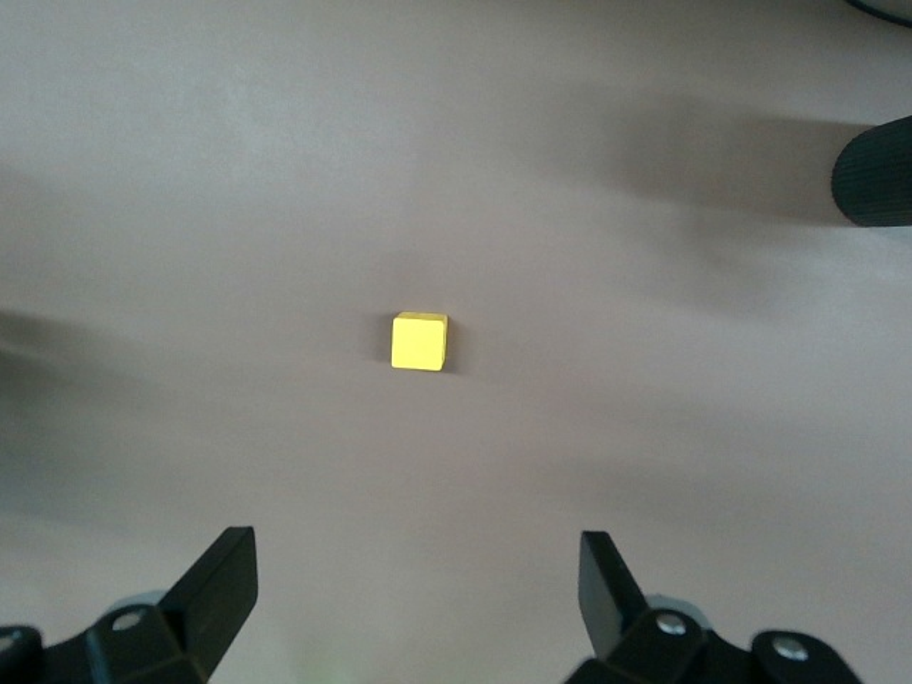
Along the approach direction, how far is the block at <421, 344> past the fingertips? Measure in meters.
~0.378 m.
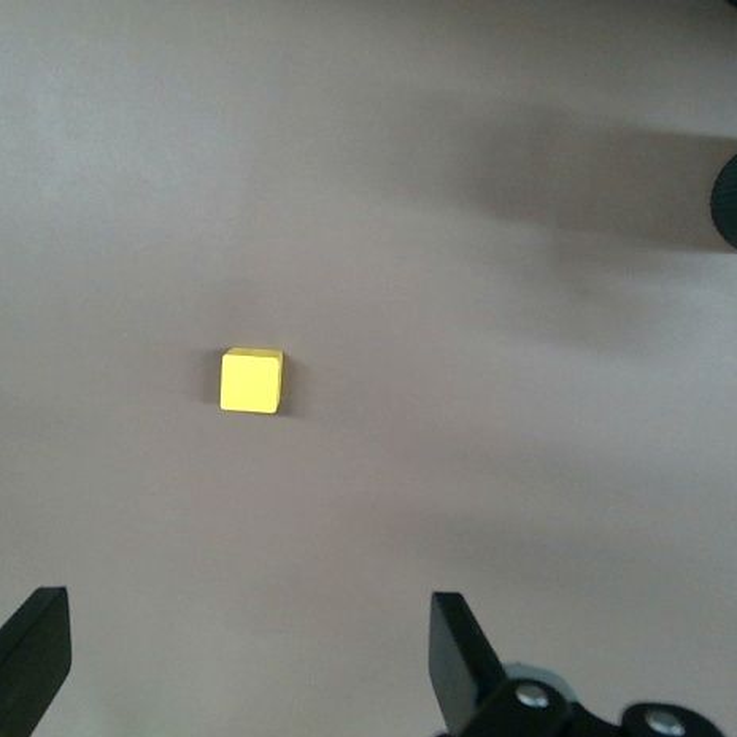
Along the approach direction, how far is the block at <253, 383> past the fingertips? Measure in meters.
~0.378 m.
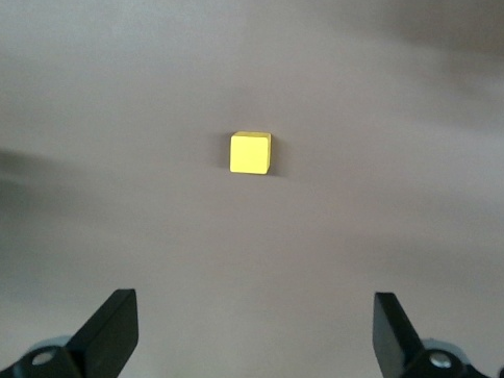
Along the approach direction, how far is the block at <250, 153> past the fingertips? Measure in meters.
~0.379 m.
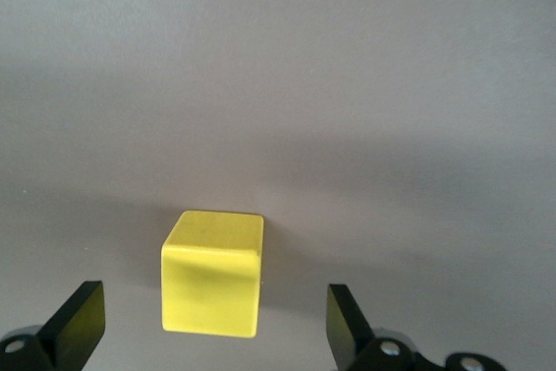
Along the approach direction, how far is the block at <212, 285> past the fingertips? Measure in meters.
~0.025 m.
